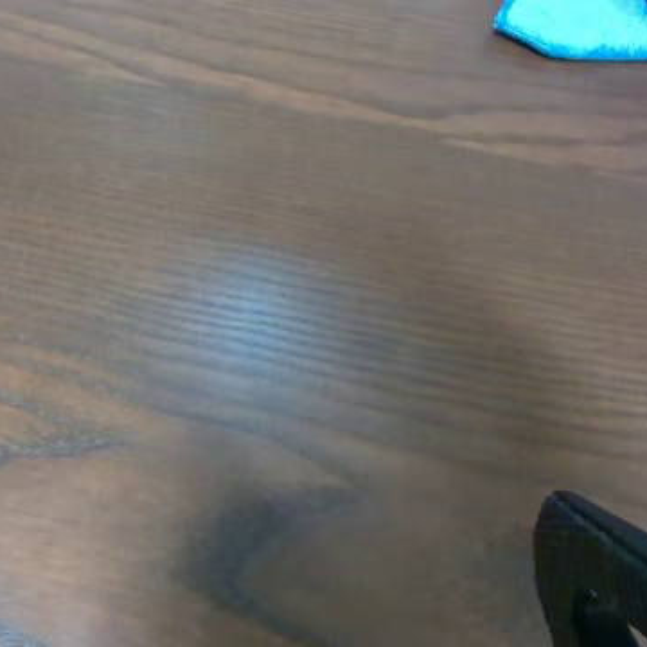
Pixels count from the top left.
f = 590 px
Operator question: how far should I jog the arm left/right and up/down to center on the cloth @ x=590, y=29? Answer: 0.19 m right; 0.09 m up
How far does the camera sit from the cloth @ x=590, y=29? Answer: ~0.33 m
